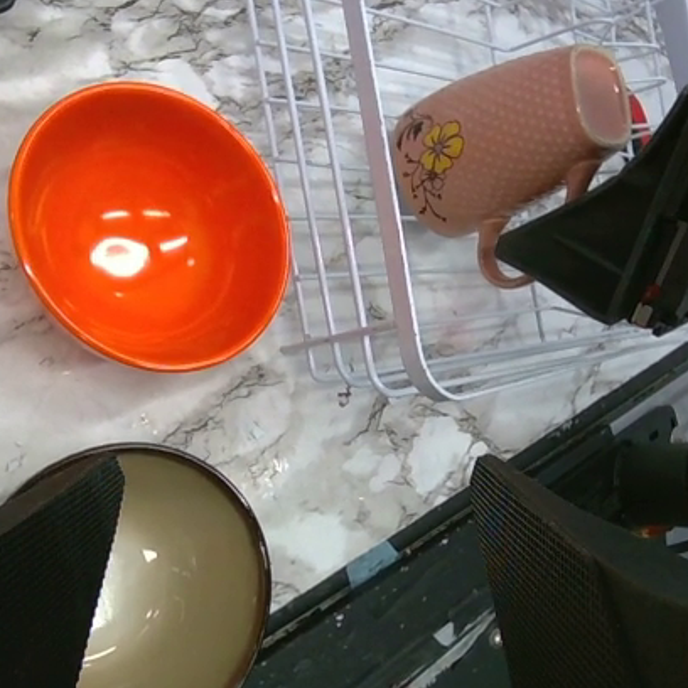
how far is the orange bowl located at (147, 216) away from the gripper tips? 171mm
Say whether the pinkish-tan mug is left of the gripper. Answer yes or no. No
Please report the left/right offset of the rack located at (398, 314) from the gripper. Right 34mm
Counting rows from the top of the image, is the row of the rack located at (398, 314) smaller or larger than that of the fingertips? Smaller
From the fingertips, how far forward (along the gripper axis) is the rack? 94mm
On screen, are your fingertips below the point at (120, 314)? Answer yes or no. Yes
